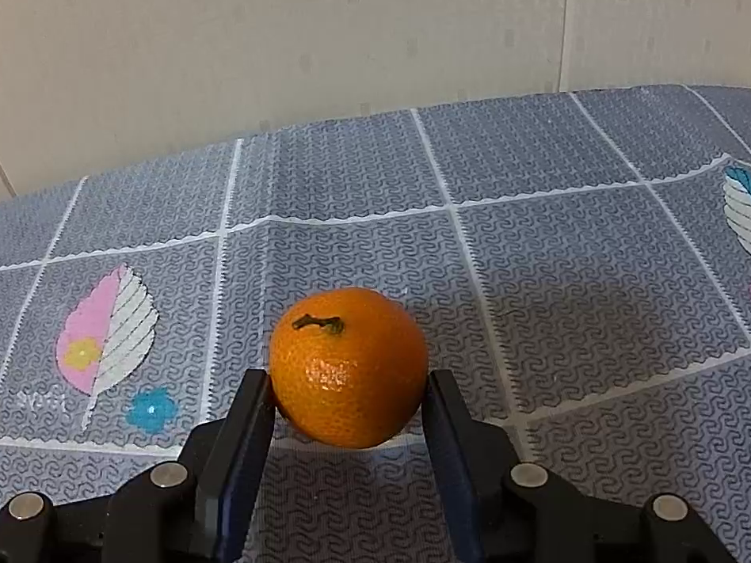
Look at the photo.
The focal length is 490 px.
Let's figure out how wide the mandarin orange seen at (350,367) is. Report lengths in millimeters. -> About 37 mm across.
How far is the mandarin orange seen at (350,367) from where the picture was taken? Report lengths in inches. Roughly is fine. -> Somewhere near 4 in.
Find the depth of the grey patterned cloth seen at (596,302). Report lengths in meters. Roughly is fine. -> Somewhere near 0.16 m.
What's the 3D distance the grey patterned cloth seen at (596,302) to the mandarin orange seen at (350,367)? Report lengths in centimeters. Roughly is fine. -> It's about 11 cm.
